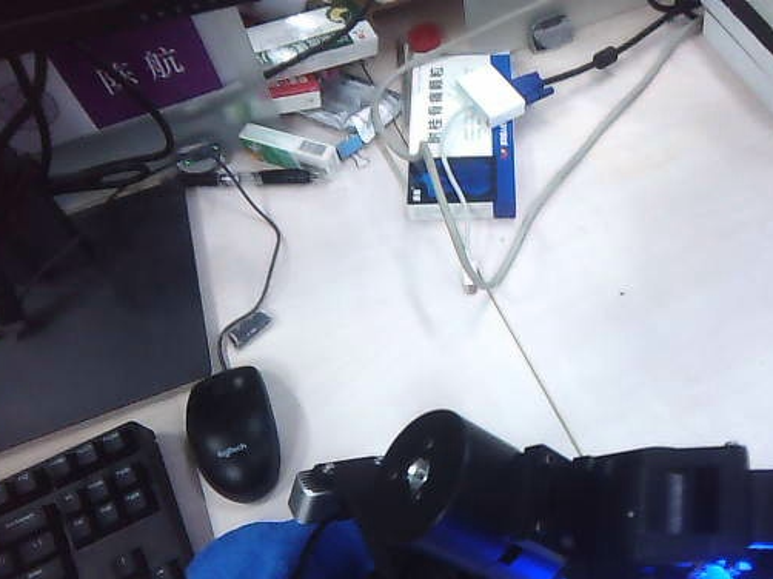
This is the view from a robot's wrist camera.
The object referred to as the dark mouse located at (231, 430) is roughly 10.3 centimetres long.
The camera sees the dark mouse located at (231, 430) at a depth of 50.9 centimetres.
